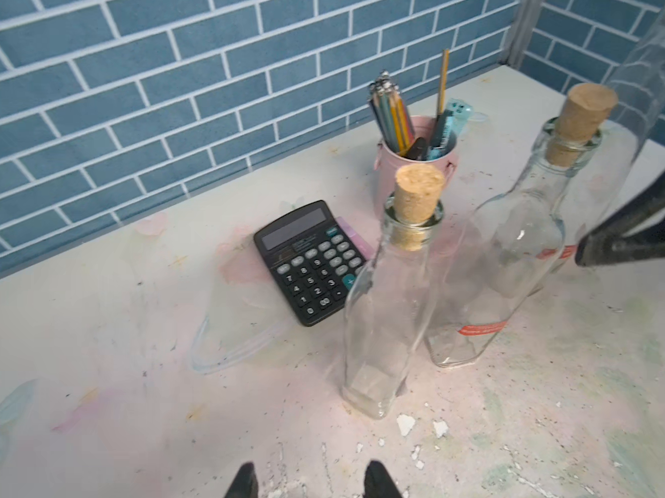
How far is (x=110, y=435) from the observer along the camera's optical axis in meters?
0.342

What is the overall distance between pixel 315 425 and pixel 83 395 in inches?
10.93

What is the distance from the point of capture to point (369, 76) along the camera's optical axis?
64.9 centimetres

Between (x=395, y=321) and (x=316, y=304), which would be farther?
(x=316, y=304)

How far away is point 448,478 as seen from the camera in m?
0.318

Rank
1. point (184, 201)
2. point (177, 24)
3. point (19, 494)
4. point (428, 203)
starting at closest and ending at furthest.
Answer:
point (428, 203), point (19, 494), point (177, 24), point (184, 201)

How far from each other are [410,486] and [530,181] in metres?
0.273

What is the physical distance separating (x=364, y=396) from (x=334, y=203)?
30.7cm

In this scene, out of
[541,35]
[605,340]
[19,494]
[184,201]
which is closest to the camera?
[19,494]

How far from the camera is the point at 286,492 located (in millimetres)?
310

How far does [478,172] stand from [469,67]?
0.324 meters

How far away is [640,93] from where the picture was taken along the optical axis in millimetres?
270

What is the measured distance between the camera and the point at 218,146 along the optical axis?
56.8 centimetres

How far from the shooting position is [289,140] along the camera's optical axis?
63.8 cm

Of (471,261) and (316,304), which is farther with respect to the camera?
(316,304)

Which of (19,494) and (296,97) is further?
(296,97)

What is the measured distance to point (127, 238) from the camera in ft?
1.677

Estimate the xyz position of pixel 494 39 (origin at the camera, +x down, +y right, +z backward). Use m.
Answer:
(-0.411, 0.341, -0.773)

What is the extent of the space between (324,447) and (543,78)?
81.5 cm

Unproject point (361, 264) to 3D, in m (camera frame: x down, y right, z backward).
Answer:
(0.022, 0.037, -0.453)

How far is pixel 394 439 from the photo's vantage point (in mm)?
338

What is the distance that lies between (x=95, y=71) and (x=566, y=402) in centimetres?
65.3

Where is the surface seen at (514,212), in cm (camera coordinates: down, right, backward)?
(-2.2, 12.1, -23.8)
